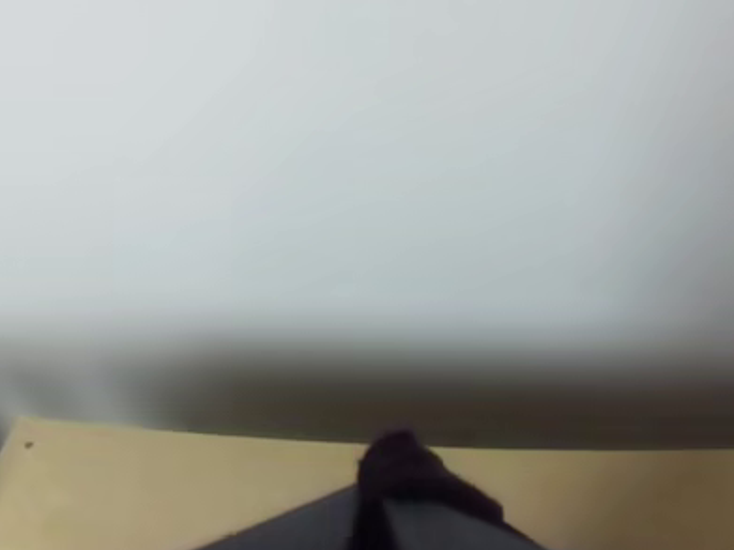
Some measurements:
Input: Camera distance of pixel 731,485? No need to be exact. Answer in a sentence.
Output: It's 0.39 m away.
Input: Estimate the camera's range to pixel 688,502. No need to be exact. Tell me briefly.
Output: 0.38 m, roughly.
Input: Would you say pixel 184,102 lies more than 0.2 m from where the camera is?
Output: Yes
Input: What's the distance to pixel 402,32 from the camera position? No need to be exact. Answer in a sentence.
Output: It's 0.46 m away.
Input: What's the distance to pixel 674,111 from the camera position? No need to be exact. Tell me briefly.
Output: 0.46 m or so.
